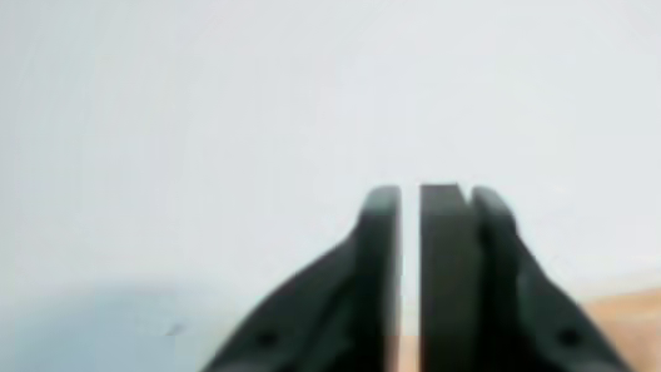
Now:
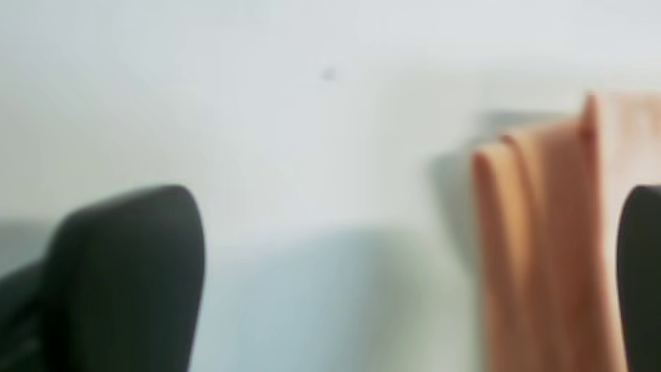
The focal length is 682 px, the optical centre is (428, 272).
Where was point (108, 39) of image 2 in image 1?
[1, 305]
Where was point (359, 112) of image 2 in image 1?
[213, 349]
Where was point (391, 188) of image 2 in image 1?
out of view
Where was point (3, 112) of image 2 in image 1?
out of view
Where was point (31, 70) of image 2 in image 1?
out of view
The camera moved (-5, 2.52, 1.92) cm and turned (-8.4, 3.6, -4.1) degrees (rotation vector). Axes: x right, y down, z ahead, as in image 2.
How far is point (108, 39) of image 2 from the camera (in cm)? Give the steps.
In image 1: (1, 305)
Lens distortion: small
With the camera's turn undone = (1, 305) rotated by (8.4, -3.6, 4.1) degrees = (-62, 170)
Disparity in x = -62 − 108 = -170 px
Pixels from centre = -62 − 428 = -490 px
Depth = (focal length × move right − pixels from centre × move ahead) / disparity = (682 × (-5) − (-490) × 1.92) / (-170) = (-3410 − (-940.8)) / (-170) = -2469.2 / (-170) = 14.5 cm
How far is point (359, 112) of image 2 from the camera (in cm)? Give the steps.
In image 1: (213, 349)
Lens distortion: small
With the camera's turn undone = (213, 349) rotated by (8.4, -3.6, 4.1) degrees = (164, 232)
Disparity in x = 164 − 359 = -195 px
Pixels from centre = 164 − 428 = -264 px
Depth = (focal length × move right − pixels from centre × move ahead) / disparity = (682 × (-5) − (-264) × 1.92) / (-195) = (-3410 − (-506.88)) / (-195) = -2903.12 / (-195) = 14.9 cm
